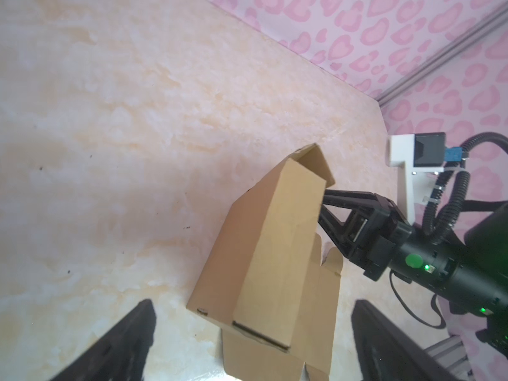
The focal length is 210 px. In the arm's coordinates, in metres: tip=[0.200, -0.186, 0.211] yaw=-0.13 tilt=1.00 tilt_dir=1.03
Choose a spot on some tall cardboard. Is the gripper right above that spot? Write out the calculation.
Tall cardboard: pixel (255, 361)
Where the gripper would land: (162, 298)
Gap right in the picture ≈ 0.129 m
Gap up in the picture ≈ -0.074 m
Picture right, in the arm's axes = (cos(yaw), sin(yaw)) = (cos(-0.13), sin(-0.13)) = (0.992, -0.130)
Picture up, in the arm's axes = (-sin(yaw), cos(yaw)) = (0.130, 0.992)
Move = gap right × picture right + gap up × picture up = 0.129 × (0.992, -0.130) + (-0.074) × (0.130, 0.992) = (0.118, -0.090) m
Goal = tip + move = (0.200, -0.186) + (0.118, -0.090) = (0.318, -0.276) m
Distance to move = √(0.118² + (-0.090)²) = 0.148 m
Lined up (within 0.02 m)? 0.148 ≥ 0.02, so no
